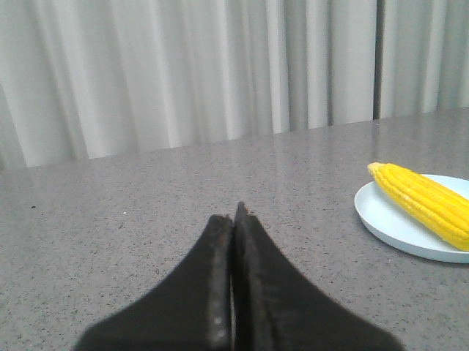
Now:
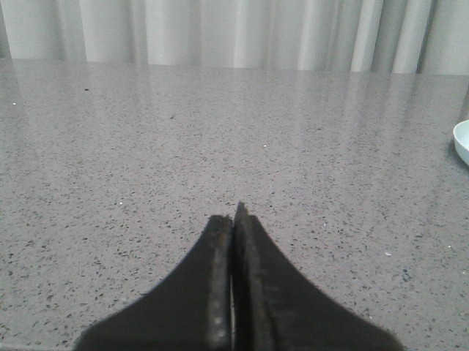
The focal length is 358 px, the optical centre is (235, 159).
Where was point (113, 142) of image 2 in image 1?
[70, 272]
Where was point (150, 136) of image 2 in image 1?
[103, 255]
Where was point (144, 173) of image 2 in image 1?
[104, 303]
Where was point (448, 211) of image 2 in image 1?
[354, 285]
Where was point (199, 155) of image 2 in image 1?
[151, 269]
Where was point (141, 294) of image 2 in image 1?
out of view
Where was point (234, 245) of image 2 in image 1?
on the gripper
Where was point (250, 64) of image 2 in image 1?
[185, 143]
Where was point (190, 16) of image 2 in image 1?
[122, 111]
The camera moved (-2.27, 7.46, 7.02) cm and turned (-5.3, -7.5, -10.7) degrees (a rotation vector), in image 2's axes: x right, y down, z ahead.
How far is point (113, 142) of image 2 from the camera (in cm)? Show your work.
In image 1: (70, 272)
Lens distortion: small
Corrected for the turn = (70, 272) rotated by (5.3, 7.5, 10.7) degrees = (113, 206)
Shift in y = 206 - 142 = 64 px
Pixels from centre = 206 - 159 = 47 px
Depth = (focal length * move down - pixels from centre * move ahead) / shift = (358 * 7.46 - 47 * 7.02) / 64 = (2670.68 - 329.94) / 64 = 2340.74 / 64 = 36.6 cm
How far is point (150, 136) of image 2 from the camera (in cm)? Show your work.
In image 1: (103, 255)
Lens distortion: small
Corrected for the turn = (103, 255) rotated by (5.3, 7.5, 10.7) degrees = (144, 197)
Shift in y = 197 - 136 = 61 px
Pixels from centre = 197 - 159 = 38 px
Depth = (focal length * move down - pixels from centre * move ahead) / shift = (358 * 7.46 - 38 * 7.02) / 61 = (2670.68 - 266.76) / 61 = 2403.92 / 61 = 39.4 cm
